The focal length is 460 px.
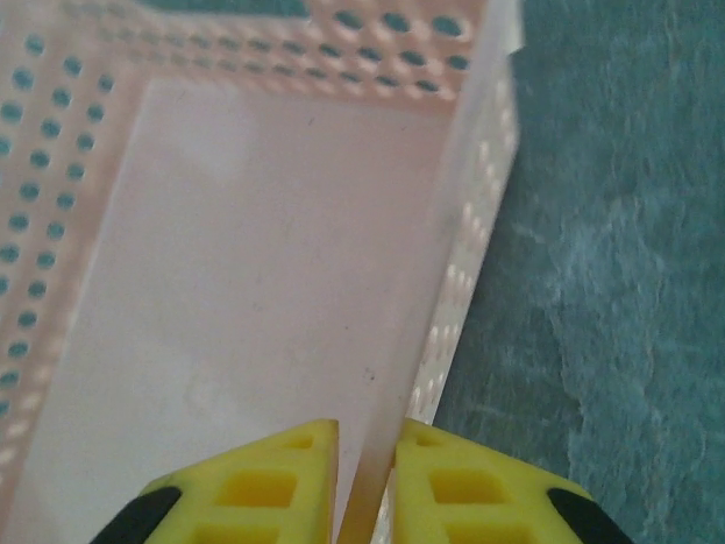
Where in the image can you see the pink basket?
[475,168]

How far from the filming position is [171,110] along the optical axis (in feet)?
0.74

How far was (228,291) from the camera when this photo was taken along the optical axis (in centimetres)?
19.9

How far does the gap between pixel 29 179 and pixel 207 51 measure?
0.10m

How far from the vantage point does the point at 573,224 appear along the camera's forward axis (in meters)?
0.15

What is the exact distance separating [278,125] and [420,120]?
0.212ft

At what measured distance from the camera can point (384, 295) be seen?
0.17 meters

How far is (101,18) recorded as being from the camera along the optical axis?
0.19 meters

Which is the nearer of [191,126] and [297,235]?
[297,235]

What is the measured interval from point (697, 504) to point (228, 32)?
217 mm

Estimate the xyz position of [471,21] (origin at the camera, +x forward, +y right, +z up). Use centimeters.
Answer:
(11.9, 2.9, 6.6)

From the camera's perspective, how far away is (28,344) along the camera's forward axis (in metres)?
0.22

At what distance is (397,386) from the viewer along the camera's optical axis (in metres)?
0.08

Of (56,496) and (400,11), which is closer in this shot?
(400,11)

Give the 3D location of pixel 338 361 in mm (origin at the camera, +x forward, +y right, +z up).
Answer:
(176, -9, -34)

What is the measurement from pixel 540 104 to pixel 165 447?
0.21 m

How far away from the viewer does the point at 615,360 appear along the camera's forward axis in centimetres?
14.2

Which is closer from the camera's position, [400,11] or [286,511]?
[286,511]
